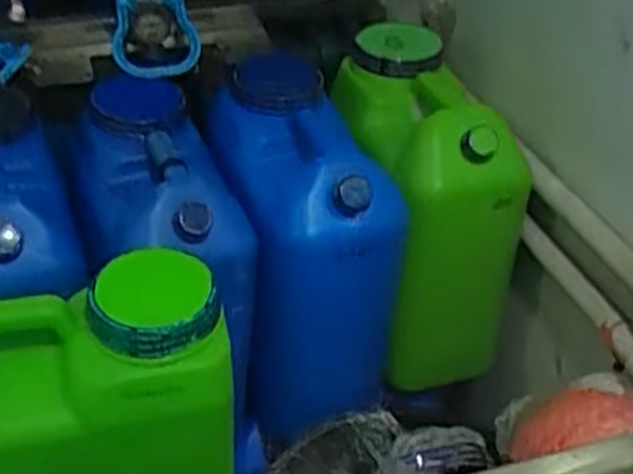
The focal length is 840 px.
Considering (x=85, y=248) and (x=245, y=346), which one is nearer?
(x=85, y=248)

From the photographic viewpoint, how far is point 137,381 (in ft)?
2.47

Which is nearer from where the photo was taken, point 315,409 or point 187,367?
point 187,367

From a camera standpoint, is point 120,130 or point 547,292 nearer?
point 120,130

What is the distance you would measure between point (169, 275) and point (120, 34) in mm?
460

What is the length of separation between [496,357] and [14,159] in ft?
2.34

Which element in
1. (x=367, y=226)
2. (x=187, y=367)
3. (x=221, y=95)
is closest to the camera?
(x=187, y=367)

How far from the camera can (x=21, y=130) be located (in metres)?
1.05

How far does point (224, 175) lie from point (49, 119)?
0.24 metres

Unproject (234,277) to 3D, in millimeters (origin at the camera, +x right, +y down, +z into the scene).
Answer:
(-94, 47, 966)

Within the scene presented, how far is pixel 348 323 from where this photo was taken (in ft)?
3.51

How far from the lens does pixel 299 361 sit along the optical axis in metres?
1.12

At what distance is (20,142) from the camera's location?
3.446 feet

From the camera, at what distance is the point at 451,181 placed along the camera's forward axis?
1.09 m

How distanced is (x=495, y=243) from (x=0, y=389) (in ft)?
2.21

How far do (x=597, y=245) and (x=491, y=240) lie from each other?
0.532 ft

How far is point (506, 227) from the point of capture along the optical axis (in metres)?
1.14

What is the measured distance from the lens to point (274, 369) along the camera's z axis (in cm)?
114.1

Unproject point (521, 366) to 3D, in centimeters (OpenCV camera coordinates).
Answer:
(29.1, 18.4, 120.4)

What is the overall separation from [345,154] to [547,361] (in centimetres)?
45.1

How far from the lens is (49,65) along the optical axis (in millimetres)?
1152

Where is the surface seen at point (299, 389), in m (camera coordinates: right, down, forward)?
(-0.024, 0.209, 1.153)

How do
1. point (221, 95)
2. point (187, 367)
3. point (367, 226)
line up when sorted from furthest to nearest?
point (221, 95) > point (367, 226) > point (187, 367)
